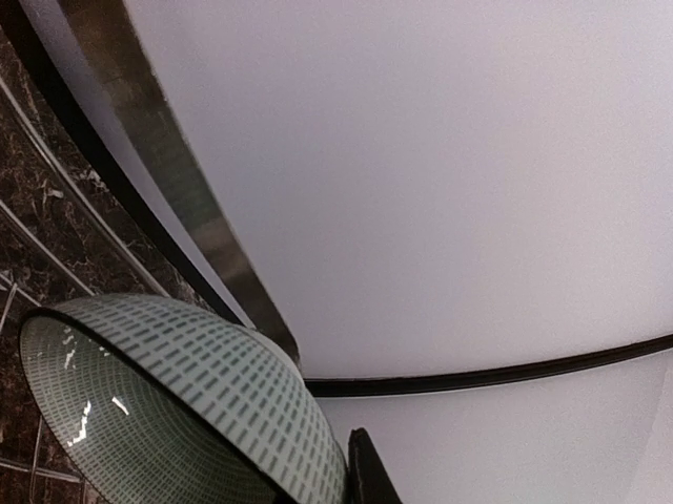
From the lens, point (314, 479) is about 6.4 cm away.
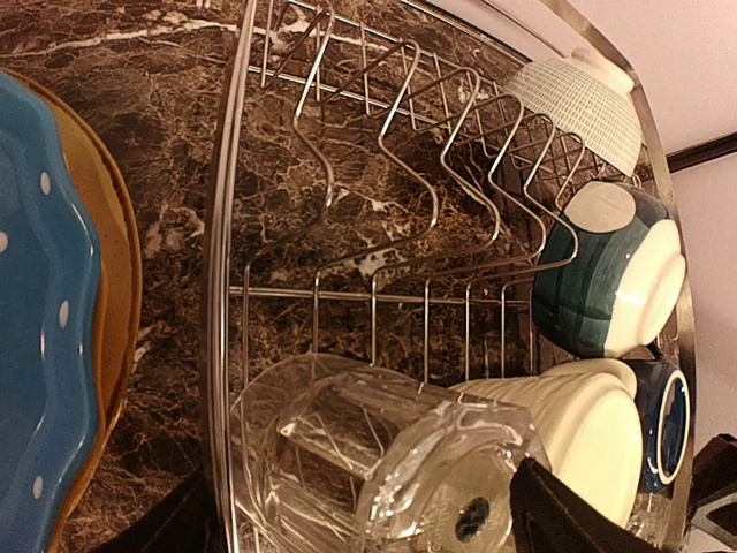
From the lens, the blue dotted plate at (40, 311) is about 9.3 cm away.
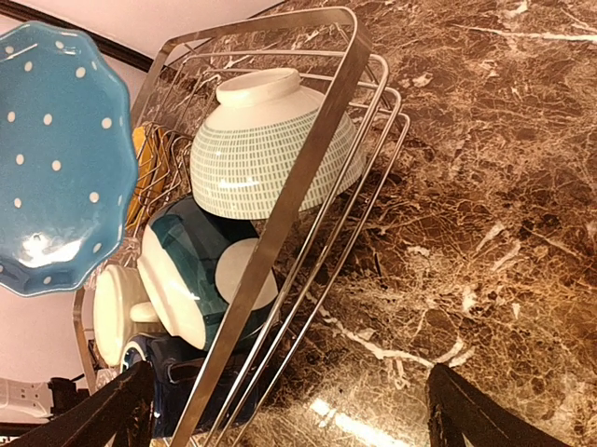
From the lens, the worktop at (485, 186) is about 17.4 cm away.
